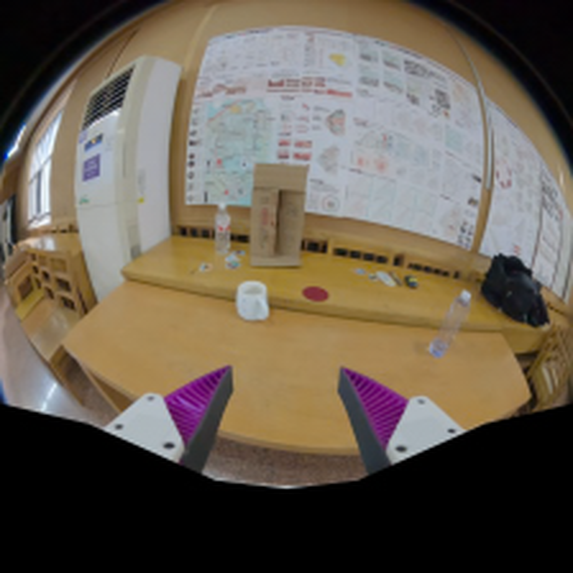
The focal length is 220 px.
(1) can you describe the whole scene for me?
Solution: a two-jawed gripper with purple ridged pads is facing a wooden table with a white mug and a plastic bottle on it. behind that is a raised wooden ledge holding a cardboard box, another bottle, a dark red disc, a black bag and some small bits. the wall at the back is covered with big printed posters, and a tall white air conditioner stands to the left.
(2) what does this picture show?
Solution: it's a fisheye view of a gripper in front of a wooden table with a few everyday objects, in a room with large posters on the wall.
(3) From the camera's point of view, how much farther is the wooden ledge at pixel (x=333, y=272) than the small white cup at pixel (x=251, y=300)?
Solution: ~0.302 metres.
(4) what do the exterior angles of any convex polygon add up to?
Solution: they always add up to 360 degrees, taking one at each corner.
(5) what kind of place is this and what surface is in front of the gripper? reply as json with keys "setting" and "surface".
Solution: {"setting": "indoor room with posters on the wall", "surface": "wooden table"}
